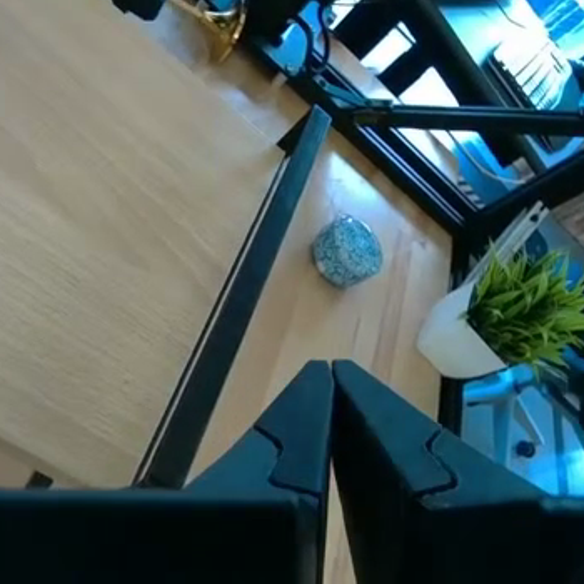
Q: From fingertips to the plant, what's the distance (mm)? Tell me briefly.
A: Approximately 411 millimetres.
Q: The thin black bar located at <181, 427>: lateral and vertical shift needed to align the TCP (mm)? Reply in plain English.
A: Needs 37 millimetres to the left and 33 millimetres down to point at the thin black bar located at <181, 427>.
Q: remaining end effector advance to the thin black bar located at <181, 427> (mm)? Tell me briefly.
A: Roughly 33 millimetres ahead of the tips.
